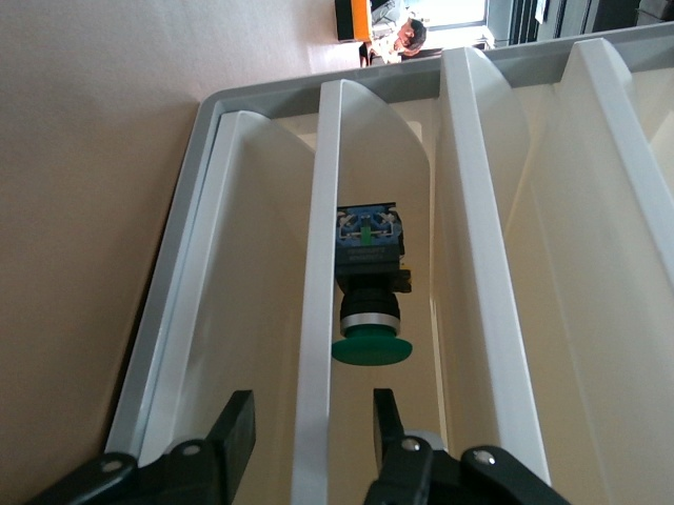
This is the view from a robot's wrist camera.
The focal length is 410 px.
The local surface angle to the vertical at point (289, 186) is 16°.
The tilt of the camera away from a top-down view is 80°.
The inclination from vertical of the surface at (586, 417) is 87°.
